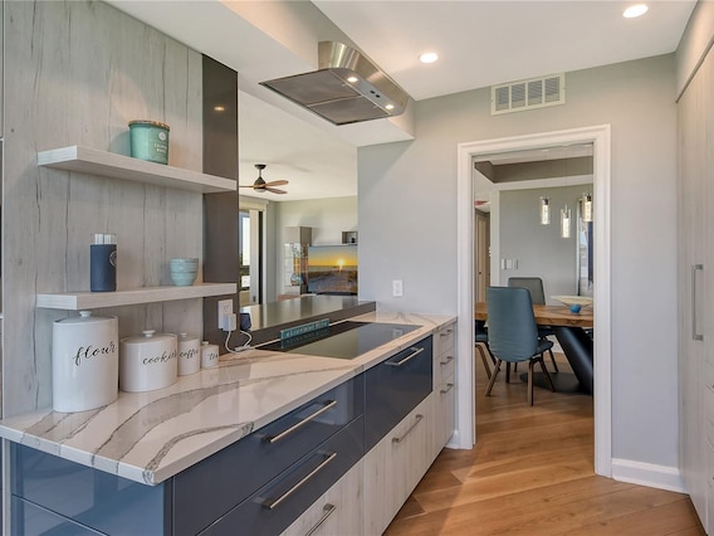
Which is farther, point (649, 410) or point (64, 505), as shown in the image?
point (649, 410)

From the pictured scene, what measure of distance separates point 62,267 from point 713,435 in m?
2.32

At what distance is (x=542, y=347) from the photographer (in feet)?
11.6

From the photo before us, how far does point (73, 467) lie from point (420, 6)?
1948mm

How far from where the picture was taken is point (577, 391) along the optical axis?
12.3 ft

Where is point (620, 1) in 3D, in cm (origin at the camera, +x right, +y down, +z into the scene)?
(109, -110, 170)

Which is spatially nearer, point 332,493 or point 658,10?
point 332,493

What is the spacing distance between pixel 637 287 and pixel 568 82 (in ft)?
3.97

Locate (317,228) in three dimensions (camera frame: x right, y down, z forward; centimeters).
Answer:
(-77, -77, 822)

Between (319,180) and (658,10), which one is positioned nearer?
(658,10)

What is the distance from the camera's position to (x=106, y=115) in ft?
4.34

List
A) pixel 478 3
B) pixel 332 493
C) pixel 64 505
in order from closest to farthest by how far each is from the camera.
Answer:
pixel 64 505
pixel 332 493
pixel 478 3

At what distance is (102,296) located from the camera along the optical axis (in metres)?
1.15

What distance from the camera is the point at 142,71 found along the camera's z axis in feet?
4.67

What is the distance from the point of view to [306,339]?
6.82ft

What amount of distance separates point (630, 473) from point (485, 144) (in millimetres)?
2033

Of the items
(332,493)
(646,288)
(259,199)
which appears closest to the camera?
(332,493)

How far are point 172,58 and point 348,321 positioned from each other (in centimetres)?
162

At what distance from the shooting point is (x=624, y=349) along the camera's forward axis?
7.40ft

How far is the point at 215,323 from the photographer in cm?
171

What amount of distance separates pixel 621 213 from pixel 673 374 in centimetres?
89

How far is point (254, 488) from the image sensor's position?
1.07m

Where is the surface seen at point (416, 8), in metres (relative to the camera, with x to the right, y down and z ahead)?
(0.25, -1.09, 1.76)
